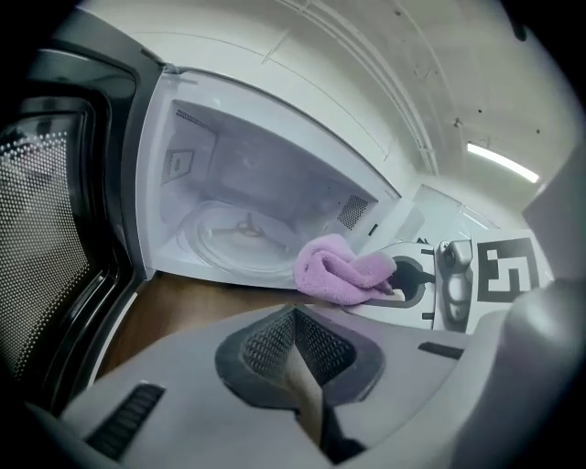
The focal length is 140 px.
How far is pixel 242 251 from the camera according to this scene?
0.23m

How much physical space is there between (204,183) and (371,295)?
16.52 inches

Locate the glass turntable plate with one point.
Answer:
[241,241]

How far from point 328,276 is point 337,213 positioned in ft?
0.62

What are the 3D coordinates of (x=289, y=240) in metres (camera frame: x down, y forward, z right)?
(0.009, 0.348, -0.007)

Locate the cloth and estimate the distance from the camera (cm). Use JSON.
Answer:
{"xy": [341, 268], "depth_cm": 11.9}

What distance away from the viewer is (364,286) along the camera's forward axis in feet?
0.37

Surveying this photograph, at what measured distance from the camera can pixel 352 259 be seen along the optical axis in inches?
5.35

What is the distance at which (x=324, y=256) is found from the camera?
12.0 cm

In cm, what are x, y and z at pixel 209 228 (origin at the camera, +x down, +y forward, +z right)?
(-1.6, 23.7, -15.6)

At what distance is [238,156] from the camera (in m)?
0.32

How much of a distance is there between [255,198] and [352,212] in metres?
0.29

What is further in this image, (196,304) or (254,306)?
(254,306)

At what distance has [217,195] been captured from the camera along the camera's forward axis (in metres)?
0.36

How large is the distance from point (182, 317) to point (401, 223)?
1.179 ft

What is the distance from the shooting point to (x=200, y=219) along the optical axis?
9.77 inches

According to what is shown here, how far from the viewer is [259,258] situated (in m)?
0.24

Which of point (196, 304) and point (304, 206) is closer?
point (196, 304)

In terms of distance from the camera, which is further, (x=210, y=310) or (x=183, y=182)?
(x=183, y=182)
